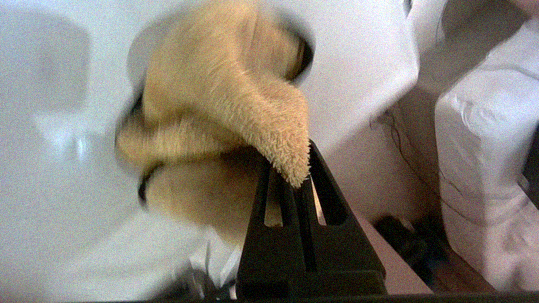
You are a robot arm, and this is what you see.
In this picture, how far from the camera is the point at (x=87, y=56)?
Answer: It's roughly 139 millimeters from the lens.
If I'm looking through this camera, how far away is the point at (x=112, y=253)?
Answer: 222 millimeters from the camera.
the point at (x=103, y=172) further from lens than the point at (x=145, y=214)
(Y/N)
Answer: N
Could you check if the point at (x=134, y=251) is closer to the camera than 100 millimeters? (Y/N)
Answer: N
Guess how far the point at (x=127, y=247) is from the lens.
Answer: I'd estimate 226 millimeters.
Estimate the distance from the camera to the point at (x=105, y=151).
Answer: Approximately 170 millimeters.
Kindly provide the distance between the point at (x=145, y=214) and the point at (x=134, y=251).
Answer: approx 42 millimeters
